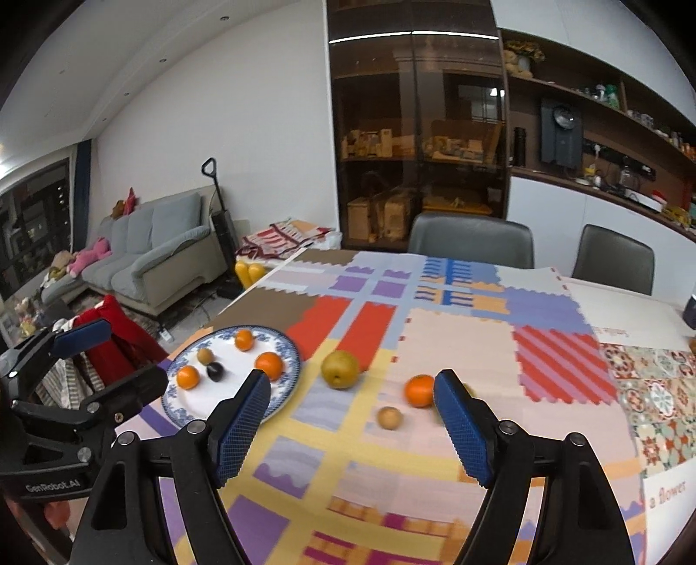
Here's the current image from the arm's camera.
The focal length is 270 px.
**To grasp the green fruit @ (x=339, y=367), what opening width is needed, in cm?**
I'd say 4.7 cm.

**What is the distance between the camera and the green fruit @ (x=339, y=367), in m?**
I'd estimate 0.312 m.

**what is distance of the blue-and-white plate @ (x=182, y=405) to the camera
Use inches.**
11.4 in, roughly.

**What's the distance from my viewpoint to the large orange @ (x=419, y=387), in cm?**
The depth is 28.8 cm.

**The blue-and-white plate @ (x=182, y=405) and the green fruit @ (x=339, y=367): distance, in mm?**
Just about 224 mm.

